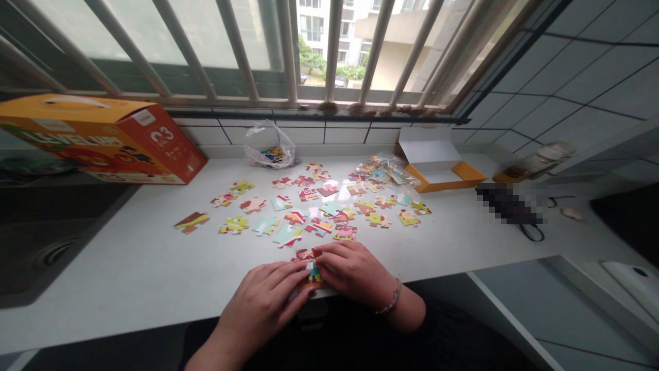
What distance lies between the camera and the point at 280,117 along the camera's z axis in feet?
1.545

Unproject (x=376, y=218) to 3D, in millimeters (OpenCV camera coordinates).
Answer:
(109, 112, 428)

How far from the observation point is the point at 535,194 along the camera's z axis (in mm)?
468

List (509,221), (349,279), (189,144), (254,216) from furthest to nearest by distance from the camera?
(509,221) > (189,144) > (254,216) > (349,279)

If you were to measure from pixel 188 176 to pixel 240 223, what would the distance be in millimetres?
252

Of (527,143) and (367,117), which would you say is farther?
(527,143)

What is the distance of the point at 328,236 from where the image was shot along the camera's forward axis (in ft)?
1.253

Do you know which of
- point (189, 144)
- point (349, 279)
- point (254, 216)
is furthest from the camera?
point (189, 144)

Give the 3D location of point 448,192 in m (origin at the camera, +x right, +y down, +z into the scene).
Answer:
(0.368, 0.026, 0.534)

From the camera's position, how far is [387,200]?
0.481 metres

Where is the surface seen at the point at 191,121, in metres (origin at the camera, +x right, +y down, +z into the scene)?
(-0.385, -0.234, 0.444)

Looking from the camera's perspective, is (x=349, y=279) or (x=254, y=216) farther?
(x=254, y=216)

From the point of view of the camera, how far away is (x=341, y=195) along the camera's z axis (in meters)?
0.479

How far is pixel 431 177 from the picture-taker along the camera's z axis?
580 millimetres

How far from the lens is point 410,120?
1.804 feet

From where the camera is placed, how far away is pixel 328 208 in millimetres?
438

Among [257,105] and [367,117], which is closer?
[257,105]

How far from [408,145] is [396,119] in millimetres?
121

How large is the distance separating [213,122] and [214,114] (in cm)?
3.1

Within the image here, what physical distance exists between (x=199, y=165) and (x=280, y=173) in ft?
0.782

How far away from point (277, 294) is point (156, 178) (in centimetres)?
46.7

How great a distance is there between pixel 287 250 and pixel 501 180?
0.737m

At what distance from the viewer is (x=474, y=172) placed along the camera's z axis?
55.6 centimetres
